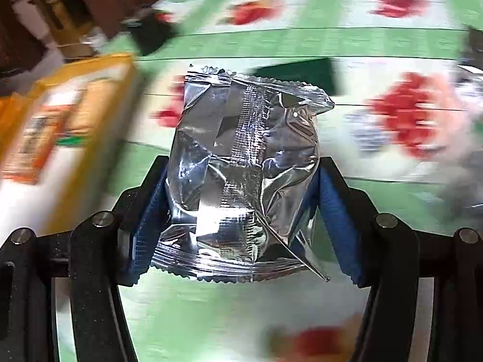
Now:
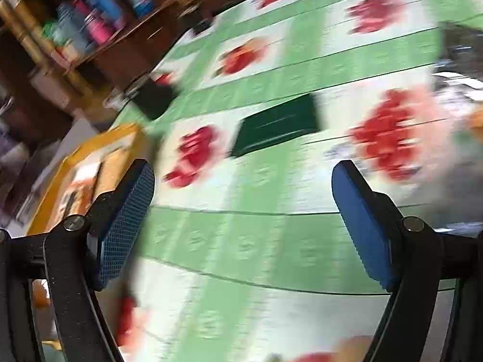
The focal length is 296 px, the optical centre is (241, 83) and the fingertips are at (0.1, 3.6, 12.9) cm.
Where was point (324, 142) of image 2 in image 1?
[341, 106]
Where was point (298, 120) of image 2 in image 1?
[315, 81]
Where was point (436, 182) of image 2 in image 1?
[455, 163]
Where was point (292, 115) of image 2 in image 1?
[308, 75]
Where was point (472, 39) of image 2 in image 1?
out of view
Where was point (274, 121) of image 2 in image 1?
[289, 76]
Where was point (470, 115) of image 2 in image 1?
out of view
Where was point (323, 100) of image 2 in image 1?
[341, 67]
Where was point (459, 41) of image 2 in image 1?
[482, 44]
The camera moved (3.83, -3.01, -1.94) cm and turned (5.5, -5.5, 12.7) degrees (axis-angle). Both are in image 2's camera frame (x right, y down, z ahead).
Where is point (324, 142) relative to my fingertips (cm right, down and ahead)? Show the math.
Same point in image 1: (341, 106)
Lens distortion: small
With the camera's turn undone = (341, 106) rotated by (-5.5, 5.5, -12.7) degrees = (381, 109)
Shift in x = 381 − 324 = 57 px
Pixels from centre = 381 − 241 = 140 px
Depth = (focal length × move right − pixels from centre × move ahead) ÷ shift = (296 × 3.83 − 140 × (-1.94)) ÷ 57 = (1133.68 − (-271.6)) ÷ 57 = 1405.28 ÷ 57 = 24.7 cm
Right of the camera ≈ 7.1 cm
Down from the camera ≈ 5.0 cm
From the fingertips = (right, down, depth) − fingertips = (7.1, 5.0, 24.7) − (0.1, 3.6, 12.9) = (7.0, 1.4, 11.8) cm
Between the fingers? no
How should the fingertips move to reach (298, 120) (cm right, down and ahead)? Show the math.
Same point in image 1: (315, 81)
Lens distortion: small
With the camera's turn undone = (315, 81) rotated by (-5.5, 5.5, -12.7) degrees = (347, 90)
Shift in x = 347 − 298 = 49 px
Pixels from centre = 347 − 241 = 106 px
Depth = (focal length × move right − pixels from centre × move ahead) ÷ shift = (296 × 3.83 − 106 × (-1.94)) ÷ 49 = (1133.68 − (-205.64)) ÷ 49 = 1339.32 ÷ 49 = 27.3 cm
Right of the camera = (x − centre x) × depth ÷ focal length = (298 − 241) × 27.3 ÷ 296 = 5.3 cm
Down from the camera = (y − centre y) × depth ÷ focal length = (120 − 83) × 27.3 ÷ 296 = 3.4 cm
From the fingertips = (right, down, depth) − fingertips = (5.3, 3.4, 27.3) − (0.1, 3.6, 12.9) = (5.2, -0.2, 14.4) cm
Between the fingers? no
